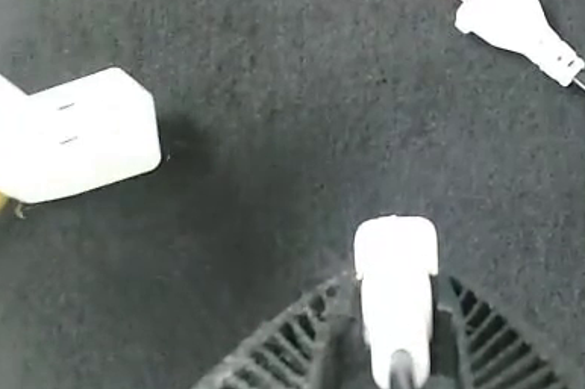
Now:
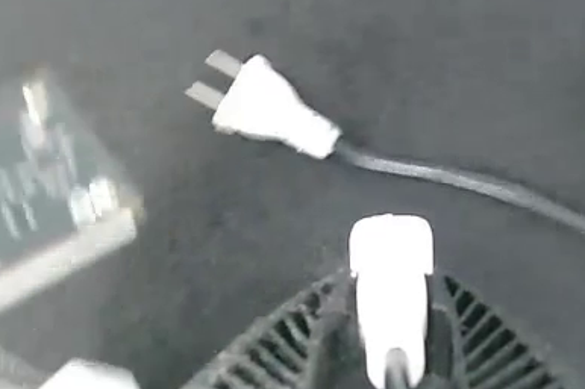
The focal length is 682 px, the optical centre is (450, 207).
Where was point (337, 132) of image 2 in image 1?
[581, 62]
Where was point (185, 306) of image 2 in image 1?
[365, 208]
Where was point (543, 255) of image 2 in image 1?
out of view
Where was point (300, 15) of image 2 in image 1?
out of view
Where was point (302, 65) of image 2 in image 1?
out of view
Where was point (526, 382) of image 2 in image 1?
on the gripper
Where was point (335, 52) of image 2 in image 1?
out of view
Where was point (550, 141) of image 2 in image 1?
out of view
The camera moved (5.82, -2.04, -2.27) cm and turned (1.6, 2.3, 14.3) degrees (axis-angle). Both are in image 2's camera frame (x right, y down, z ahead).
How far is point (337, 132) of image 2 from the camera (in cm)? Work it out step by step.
In image 1: (581, 62)
Lens distortion: small
Without the rotation = (581, 62) rotated by (-1.6, -2.3, -14.3) degrees = (515, 58)
Disparity in x = 515 − 337 = 178 px
Pixels from centre = 515 − 450 = 65 px
Depth = (focal length × move right − pixels from centre × move ahead) ÷ disparity = (682 × 5.82 − 65 × (-2.27)) ÷ 178 = (3969.24 − (-147.55)) ÷ 178 = 4116.79 ÷ 178 = 23.1 cm
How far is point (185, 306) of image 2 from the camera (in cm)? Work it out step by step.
In image 1: (365, 208)
Lens distortion: small
Without the rotation = (365, 208) rotated by (-1.6, -2.3, -14.3) degrees = (343, 251)
Disparity in x = 343 − 185 = 158 px
Pixels from centre = 343 − 450 = -107 px
Depth = (focal length × move right − pixels from centre × move ahead) ÷ disparity = (682 × 5.82 − (-107) × (-2.27)) ÷ 158 = (3969.24 − 242.89) ÷ 158 = 3726.35 ÷ 158 = 23.6 cm
